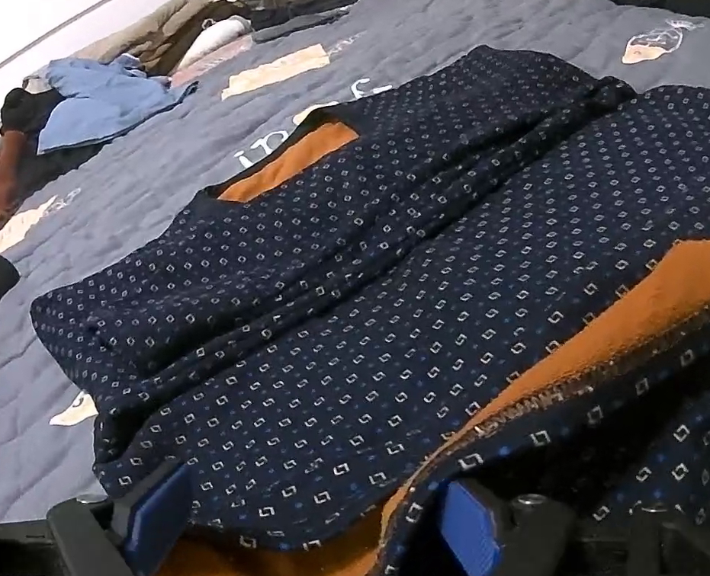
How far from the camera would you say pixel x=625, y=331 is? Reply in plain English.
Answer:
In this image, the depth of pixel x=625, y=331 is roughly 0.158 m.
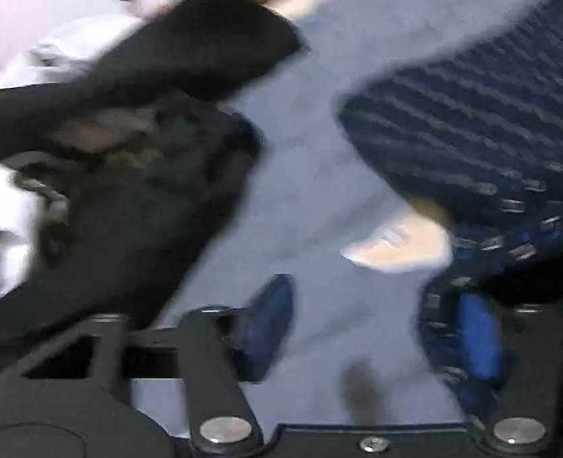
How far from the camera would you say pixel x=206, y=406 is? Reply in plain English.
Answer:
In this image, the depth of pixel x=206, y=406 is roughly 0.075 m.
